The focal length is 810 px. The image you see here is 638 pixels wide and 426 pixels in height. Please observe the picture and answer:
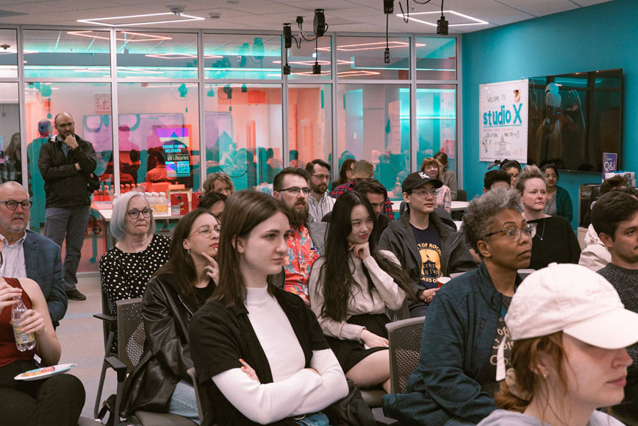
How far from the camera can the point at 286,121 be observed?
1269 cm

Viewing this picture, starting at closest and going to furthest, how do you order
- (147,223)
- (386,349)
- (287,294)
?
1. (287,294)
2. (386,349)
3. (147,223)

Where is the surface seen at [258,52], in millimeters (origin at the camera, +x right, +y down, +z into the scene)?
(-907, -2436, 12521)

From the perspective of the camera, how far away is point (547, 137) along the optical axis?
35.0 feet

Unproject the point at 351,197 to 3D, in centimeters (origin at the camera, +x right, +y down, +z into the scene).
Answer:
(17, -8, 419)

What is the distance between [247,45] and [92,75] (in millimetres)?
2261

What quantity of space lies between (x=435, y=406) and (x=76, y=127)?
33.0 feet

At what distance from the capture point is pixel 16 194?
4.78 metres

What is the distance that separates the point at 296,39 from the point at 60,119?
402 cm

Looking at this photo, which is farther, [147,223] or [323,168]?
[323,168]

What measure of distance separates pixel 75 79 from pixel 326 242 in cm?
877

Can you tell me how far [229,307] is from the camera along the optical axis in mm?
2592

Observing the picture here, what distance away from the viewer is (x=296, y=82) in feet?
41.2

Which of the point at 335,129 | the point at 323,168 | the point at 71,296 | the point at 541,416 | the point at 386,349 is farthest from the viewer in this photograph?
the point at 335,129

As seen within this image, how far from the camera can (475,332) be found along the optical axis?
2.78 meters

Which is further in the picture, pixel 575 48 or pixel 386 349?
pixel 575 48

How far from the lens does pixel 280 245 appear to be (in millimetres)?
2687

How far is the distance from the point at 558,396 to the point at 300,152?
11.5 meters

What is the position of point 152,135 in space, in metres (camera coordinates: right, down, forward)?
(-2.41, -1.14, 12.17)

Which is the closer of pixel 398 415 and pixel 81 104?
pixel 398 415

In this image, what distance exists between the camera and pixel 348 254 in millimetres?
4155

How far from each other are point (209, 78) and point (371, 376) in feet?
30.6

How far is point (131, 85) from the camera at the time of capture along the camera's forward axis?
12.1 meters
